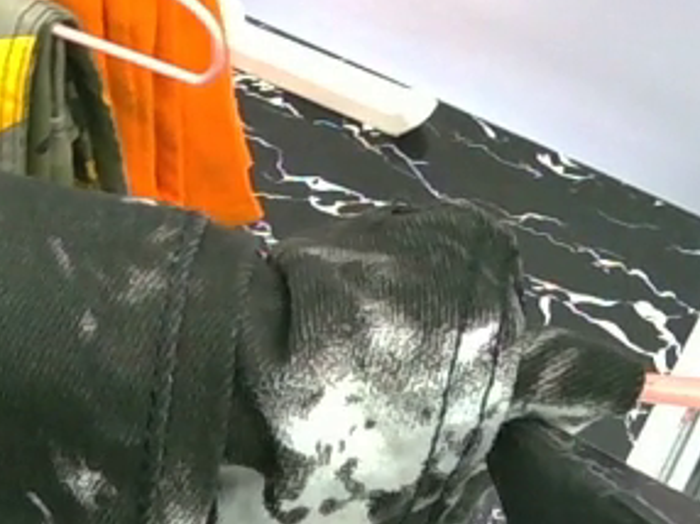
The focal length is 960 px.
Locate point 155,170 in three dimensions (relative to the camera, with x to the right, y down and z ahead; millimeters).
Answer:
(-110, -52, 536)

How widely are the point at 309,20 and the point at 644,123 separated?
0.260 m

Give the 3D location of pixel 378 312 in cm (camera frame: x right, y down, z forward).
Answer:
(0.4, 0.7, 13.0)

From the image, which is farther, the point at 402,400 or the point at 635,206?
the point at 635,206

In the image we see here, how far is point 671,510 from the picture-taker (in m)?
0.108

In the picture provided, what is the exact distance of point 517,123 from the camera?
71.8 centimetres

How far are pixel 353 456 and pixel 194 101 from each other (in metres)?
0.398

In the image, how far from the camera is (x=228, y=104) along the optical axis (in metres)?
0.519

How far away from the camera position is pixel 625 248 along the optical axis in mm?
645

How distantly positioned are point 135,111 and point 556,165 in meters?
0.321

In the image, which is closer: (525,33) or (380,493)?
(380,493)

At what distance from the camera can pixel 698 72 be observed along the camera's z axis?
0.630 m

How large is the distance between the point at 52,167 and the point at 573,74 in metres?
0.386

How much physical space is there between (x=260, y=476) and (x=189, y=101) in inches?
15.62

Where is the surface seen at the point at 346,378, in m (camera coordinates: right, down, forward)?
(-0.001, 0.016, 0.128)

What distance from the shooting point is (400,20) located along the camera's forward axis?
711 millimetres

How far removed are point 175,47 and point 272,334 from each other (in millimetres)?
363

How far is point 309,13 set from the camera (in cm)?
74.9

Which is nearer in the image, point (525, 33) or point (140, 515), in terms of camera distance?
point (140, 515)

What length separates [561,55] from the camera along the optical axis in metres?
0.667

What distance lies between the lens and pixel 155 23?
0.441m
